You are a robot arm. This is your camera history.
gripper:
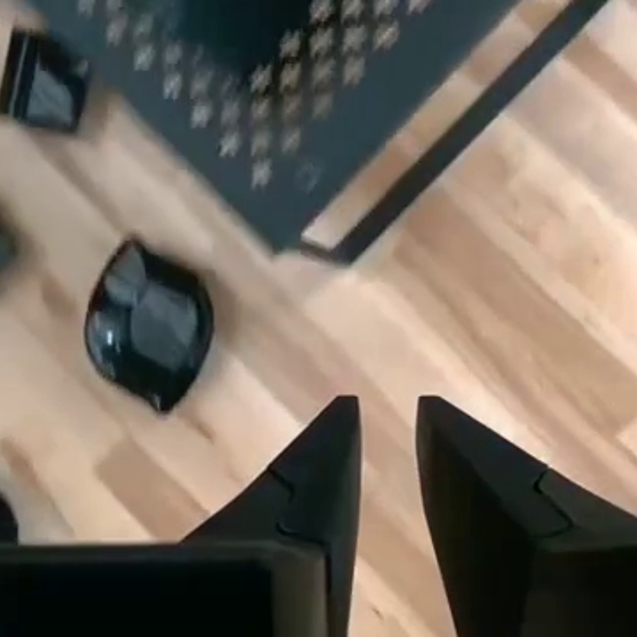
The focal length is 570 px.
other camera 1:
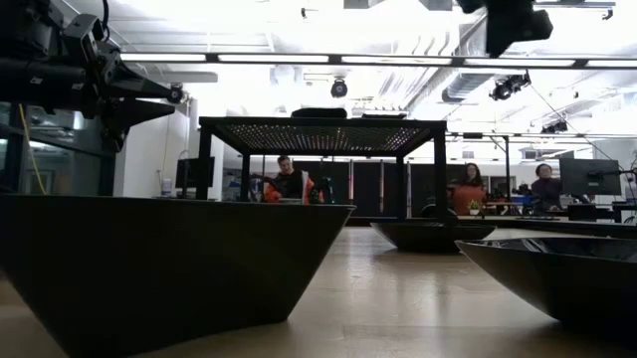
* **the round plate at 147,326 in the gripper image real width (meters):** 0.080
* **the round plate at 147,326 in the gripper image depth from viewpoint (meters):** 0.355
